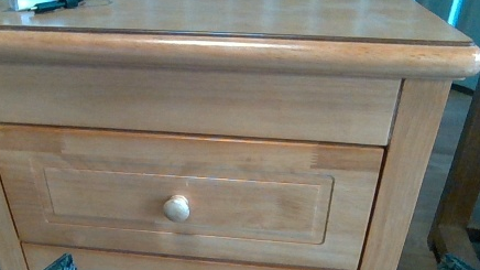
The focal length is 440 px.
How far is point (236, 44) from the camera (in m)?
0.333
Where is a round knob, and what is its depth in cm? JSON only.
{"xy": [175, 209], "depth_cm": 41.9}
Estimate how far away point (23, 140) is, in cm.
41.8
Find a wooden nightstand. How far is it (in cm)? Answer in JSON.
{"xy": [213, 136], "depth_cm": 39.2}
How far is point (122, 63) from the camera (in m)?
0.355
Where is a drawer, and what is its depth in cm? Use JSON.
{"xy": [263, 202], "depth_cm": 42.1}
